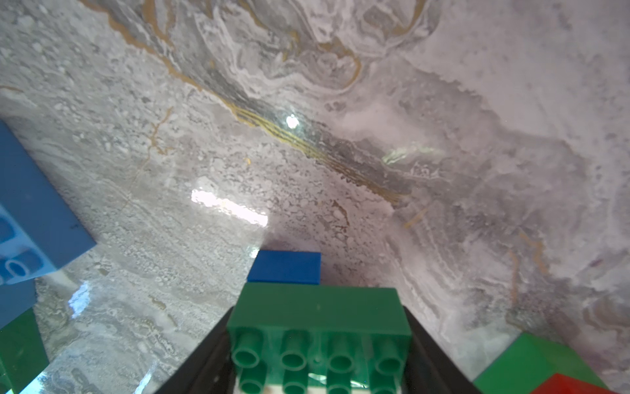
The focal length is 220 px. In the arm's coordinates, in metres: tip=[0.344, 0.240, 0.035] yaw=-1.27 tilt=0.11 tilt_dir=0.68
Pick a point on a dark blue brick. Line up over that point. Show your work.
Dark blue brick: at (284, 271)
Spot straight below the gripper: (316, 319)
Error right in the image ≈ -0.015 m
Error up in the image ≈ 0.015 m
Image right, in the arm's axes = (cos(yaw), sin(yaw)) = (cos(-1.27), sin(-1.27)) = (0.296, -0.955)
Image up, in the arm's axes = (-sin(yaw), cos(yaw)) = (0.955, 0.296)
Move = error right · image right + error up · image up = -0.015 · (0.296, -0.955) + 0.015 · (0.955, 0.296) = (0.010, 0.019) m
Target = tip + move = (0.344, 0.240) + (0.010, 0.019) = (0.354, 0.259) m
Distance to move = √(0.010² + 0.019²) = 0.021 m
Lined up already (within 0.02 m)? 0.021 ≥ 0.02, so no
